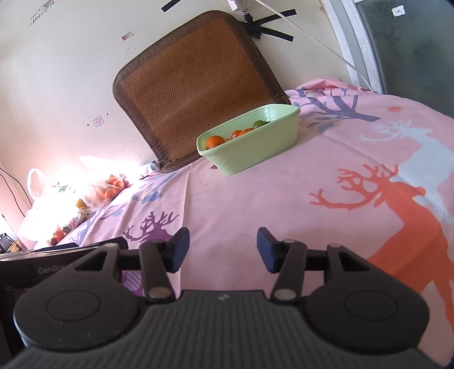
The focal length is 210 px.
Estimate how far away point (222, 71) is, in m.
0.479
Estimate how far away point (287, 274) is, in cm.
6.7
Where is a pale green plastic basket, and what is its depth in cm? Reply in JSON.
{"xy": [268, 140], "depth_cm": 29.5}
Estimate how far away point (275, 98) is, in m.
0.512
